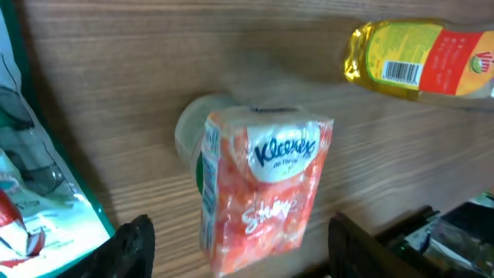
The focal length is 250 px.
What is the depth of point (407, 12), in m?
0.260
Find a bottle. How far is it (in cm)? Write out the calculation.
Pixel: (421, 60)
Opposite edges: (417, 100), (424, 19)
Span in pixels = √((424 − 417)² + (100 − 19)²) = 81 px
Actual span ≈ 6.2 cm
Depth = focal length × actual span ÷ span in pixels = 250 × 6.2 ÷ 81 = 19.1 cm
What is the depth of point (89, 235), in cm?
18.0
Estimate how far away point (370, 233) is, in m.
0.412
